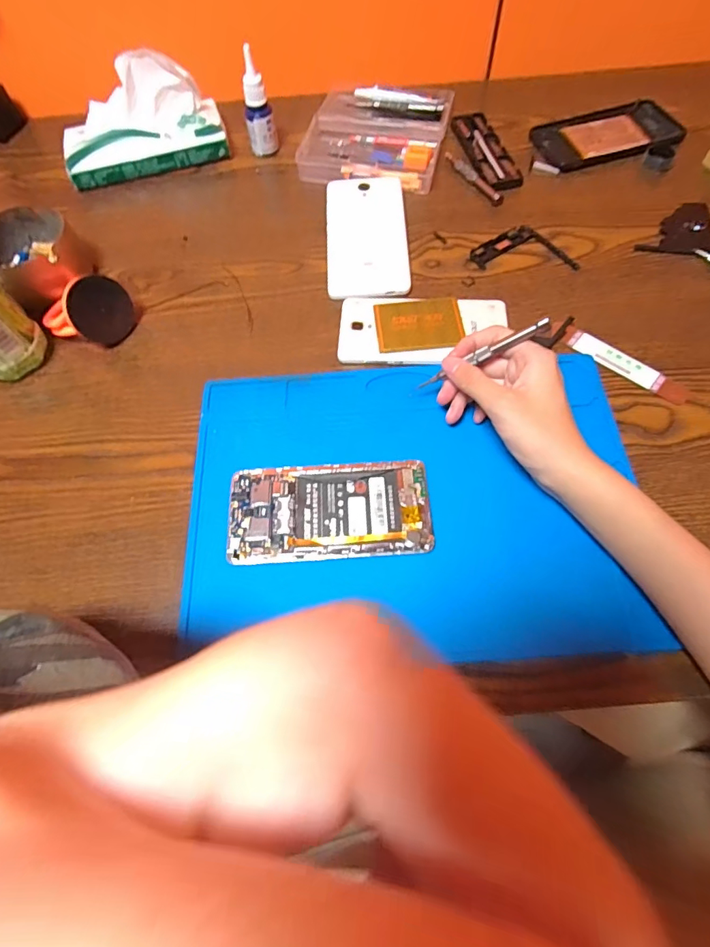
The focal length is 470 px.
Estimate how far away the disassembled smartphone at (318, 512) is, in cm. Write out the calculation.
Opposite edges: (227, 519), (430, 505)
Physical span parallel to the image plane ≈ 14.5 cm
Span in the image = sqrt((430 - 227)^2 + (519 - 505)^2) = 203 px
Depth = focal length * physical span / span in the image = 470 * 14.5 / 203 = 33.6 cm
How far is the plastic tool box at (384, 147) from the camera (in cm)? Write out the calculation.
Opposite edges: (301, 141), (443, 141)
Physical span parallel to the image plane ≈ 15.9 cm
Span in the image = 443 - 301 = 142 px
Depth = focal length * physical span / span in the image = 470 * 15.9 / 142 = 52.6 cm
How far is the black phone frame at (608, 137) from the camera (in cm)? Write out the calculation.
Opposite edges: (533, 151), (681, 124)
Physical span parallel to the image plane ≈ 16.6 cm
Span in the image = sqrt((681 - 533)^2 + (151 - 124)^2) = 150 px
Depth = focal length * physical span / span in the image = 470 * 16.6 / 150 = 52.0 cm
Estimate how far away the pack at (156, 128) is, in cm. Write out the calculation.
Opposite edges: (62, 151), (220, 115)
Physical span parallel to the image plane ≈ 17.4 cm
Span in the image = sqrt((220 - 62)^2 + (151 - 115)^2) = 162 px
Depth = focal length * physical span / span in the image = 470 * 17.4 / 162 = 50.5 cm
